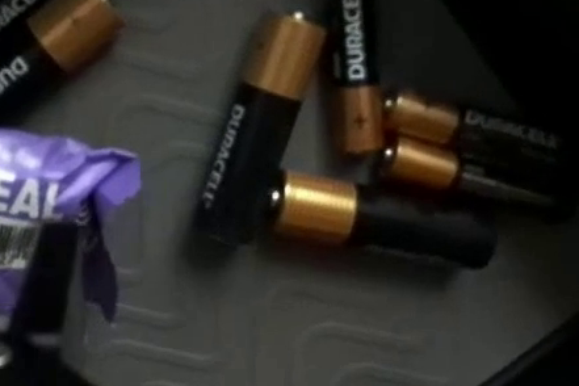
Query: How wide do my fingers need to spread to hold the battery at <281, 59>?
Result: 0.5in
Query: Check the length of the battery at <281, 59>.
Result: 2.0in
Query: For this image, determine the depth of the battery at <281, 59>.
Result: 7.7in
